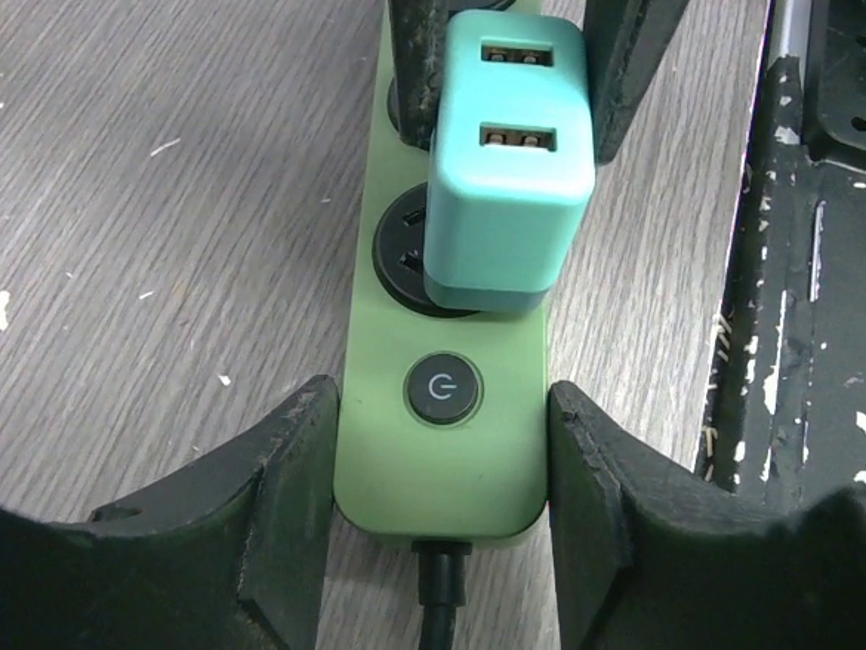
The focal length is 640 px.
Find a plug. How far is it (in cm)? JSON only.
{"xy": [511, 181], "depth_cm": 9.8}
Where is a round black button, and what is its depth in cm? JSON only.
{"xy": [441, 382], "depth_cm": 13.6}
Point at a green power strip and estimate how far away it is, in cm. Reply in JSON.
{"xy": [441, 481], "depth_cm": 13.0}
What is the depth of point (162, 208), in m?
0.184
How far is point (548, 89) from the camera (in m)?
0.105
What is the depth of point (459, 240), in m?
0.109
